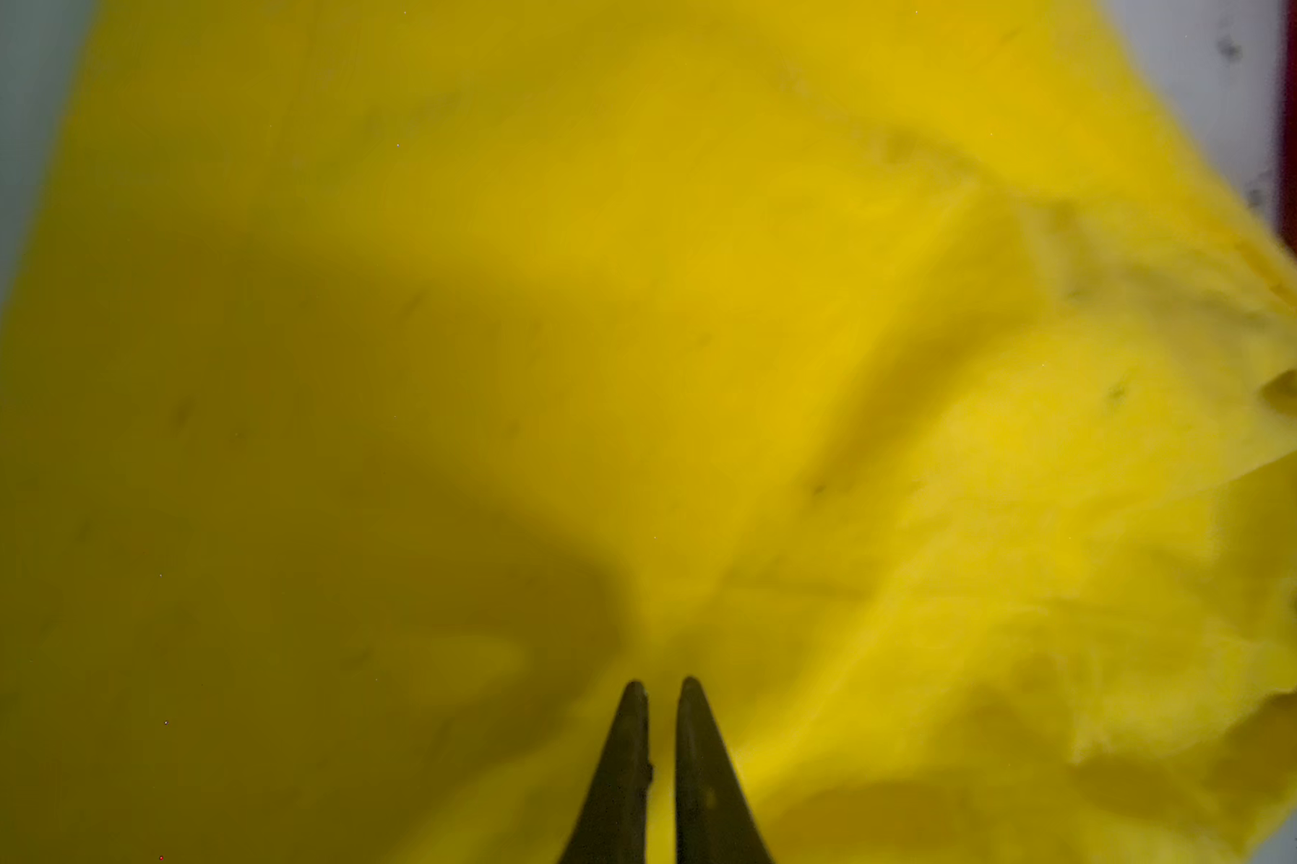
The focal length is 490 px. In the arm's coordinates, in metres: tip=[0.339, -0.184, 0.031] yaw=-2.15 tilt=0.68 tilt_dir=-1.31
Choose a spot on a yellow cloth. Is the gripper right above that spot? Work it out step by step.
Yellow cloth: pixel (555, 350)
Spot straight below the gripper: (623, 670)
Gap right in the picture ≈ -0.017 m
Gap up in the picture ≈ 0.064 m
Picture right, in the arm's axes = (cos(yaw), sin(yaw)) = (cos(-2.15), sin(-2.15)) = (-0.547, -0.837)
Picture up, in the arm's axes = (-sin(yaw), cos(yaw)) = (0.837, -0.547)
Move = gap right * picture right + gap up * picture up = -0.017 * (-0.547, -0.837) + 0.064 * (0.837, -0.547) = (0.063, -0.021) m
Target = tip + move = (0.339, -0.184) + (0.063, -0.021) = (0.402, -0.205) m
Distance to move = sqrt(0.063^2 + (-0.021)^2) = 0.066 m
Lined up (within 0.02 m)? 0.066 >= 0.02, so no
